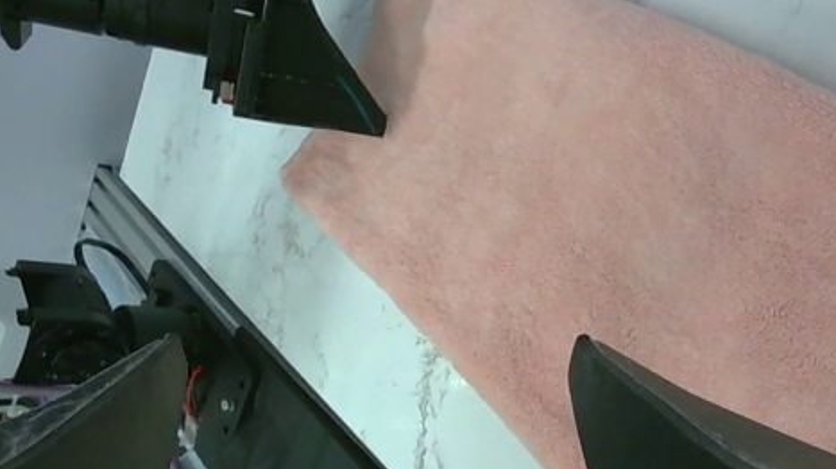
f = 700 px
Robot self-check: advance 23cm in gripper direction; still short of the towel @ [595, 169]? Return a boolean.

false

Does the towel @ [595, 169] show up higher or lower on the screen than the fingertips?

In the image, the towel @ [595, 169] appears higher than the fingertips.

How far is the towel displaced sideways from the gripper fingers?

The horizontal offset in the image from the tool tip to the towel is 9.4cm to the right.

